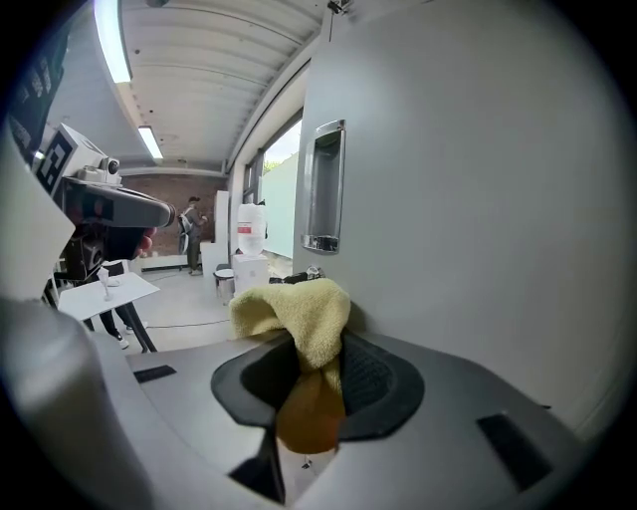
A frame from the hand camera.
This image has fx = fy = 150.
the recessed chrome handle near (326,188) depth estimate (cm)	11.9
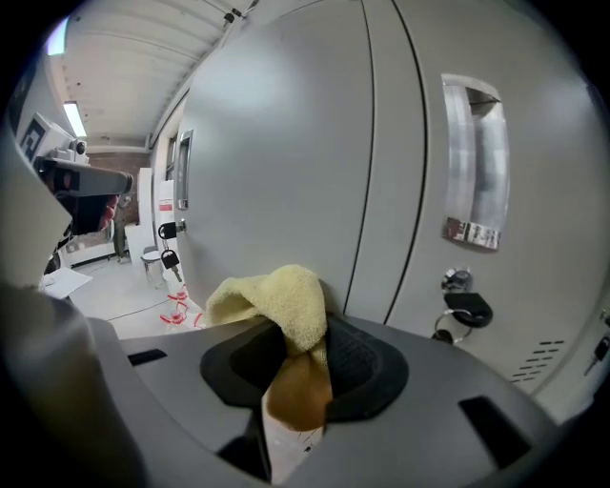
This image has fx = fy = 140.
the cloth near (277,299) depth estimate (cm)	9.2
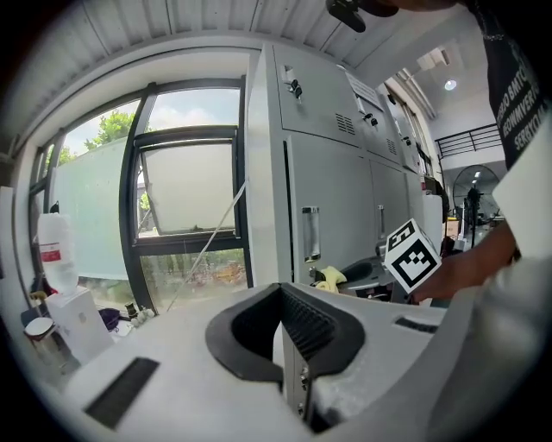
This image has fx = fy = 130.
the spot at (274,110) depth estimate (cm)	25.0
